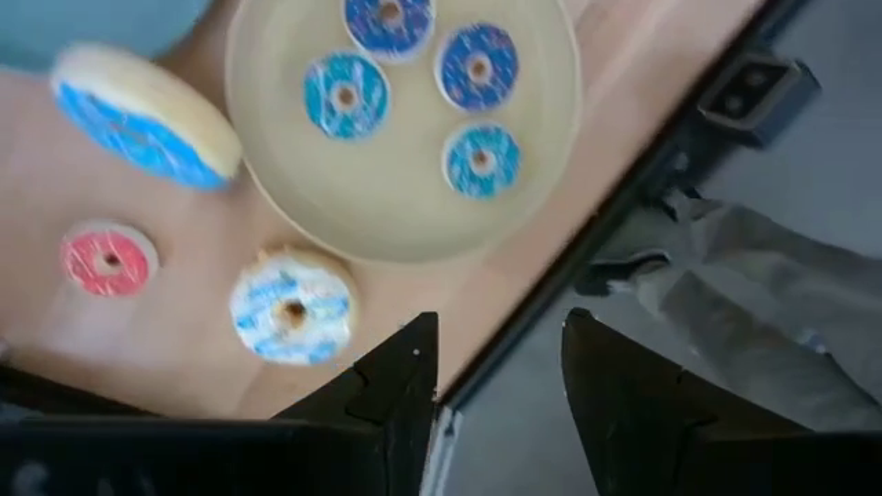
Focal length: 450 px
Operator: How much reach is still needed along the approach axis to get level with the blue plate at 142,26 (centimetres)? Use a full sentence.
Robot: In the pointing direction, the distance still to close between the jaws and the blue plate at 142,26 is 15.9 cm.
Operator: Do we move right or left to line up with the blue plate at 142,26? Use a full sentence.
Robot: To grasp the blue plate at 142,26, the jaws have to slide left.
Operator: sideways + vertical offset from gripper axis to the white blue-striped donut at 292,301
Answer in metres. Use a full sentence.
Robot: To line the gripper up with the white blue-striped donut at 292,301 in its own frame, it should move 0.111 m to the left and 0.074 m down.
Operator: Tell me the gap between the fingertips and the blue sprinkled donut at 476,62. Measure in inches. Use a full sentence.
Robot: The blue sprinkled donut at 476,62 lies roughly 7.4 in from the fingertips.
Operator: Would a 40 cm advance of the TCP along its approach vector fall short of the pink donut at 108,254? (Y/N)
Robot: N
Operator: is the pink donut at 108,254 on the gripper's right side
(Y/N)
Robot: N
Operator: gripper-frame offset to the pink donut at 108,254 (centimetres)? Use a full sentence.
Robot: In the gripper's frame, the offset from the fingertips to the pink donut at 108,254 is 21.5 cm to the left, 3.7 cm down and 15.4 cm forward.
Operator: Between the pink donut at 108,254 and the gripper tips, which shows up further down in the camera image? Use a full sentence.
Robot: The gripper tips are further down in the camera image.
